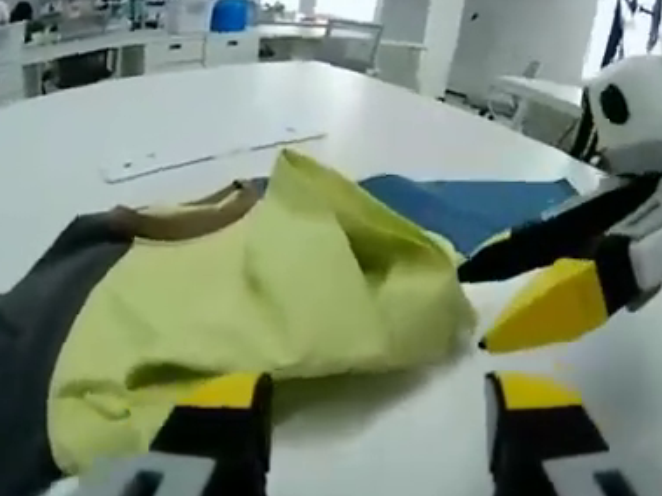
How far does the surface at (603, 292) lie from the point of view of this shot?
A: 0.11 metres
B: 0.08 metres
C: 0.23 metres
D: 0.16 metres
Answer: A
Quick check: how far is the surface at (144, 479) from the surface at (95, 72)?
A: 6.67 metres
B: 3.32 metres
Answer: B
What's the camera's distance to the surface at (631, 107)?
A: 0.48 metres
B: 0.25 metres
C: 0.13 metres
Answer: C
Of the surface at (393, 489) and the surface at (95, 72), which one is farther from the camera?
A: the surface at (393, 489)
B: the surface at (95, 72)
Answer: B
